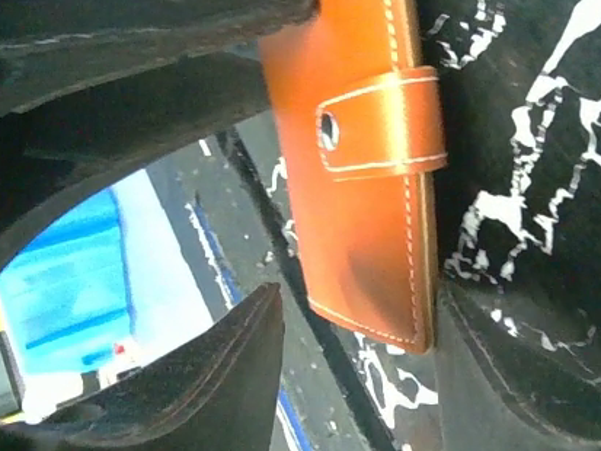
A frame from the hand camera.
Q1. The spot at (336, 31) — depth?
A1. 0.153 m

Q2. Report the depth value at the spot at (205, 405).
A2. 0.079 m

Q3. Of the two, the spot at (515, 208) and the spot at (331, 230), which one is farther back?
A3. the spot at (331, 230)

Q4. From where the camera stands, is the spot at (395, 310) or the spot at (579, 220) closer?
A4. the spot at (579, 220)

Q5. What's the range from the camera to the spot at (140, 383)?
A5. 0.087 m

Q6. Estimate, in the real 3D scene, the distance from the spot at (140, 383) to the spot at (331, 230).
A6. 0.096 m

Q7. how far is the spot at (205, 405) from the spot at (395, 310) in real life
A7. 0.085 m

